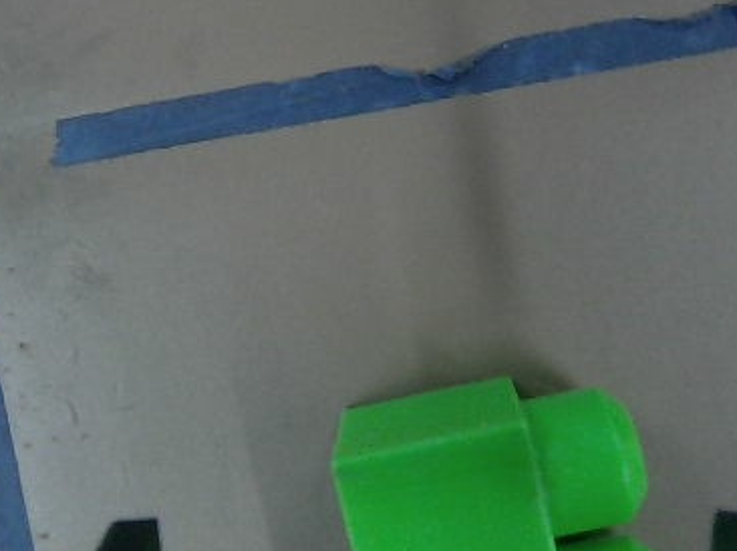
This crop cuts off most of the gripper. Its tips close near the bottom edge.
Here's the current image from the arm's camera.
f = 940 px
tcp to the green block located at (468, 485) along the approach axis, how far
Roughly 1.4 cm
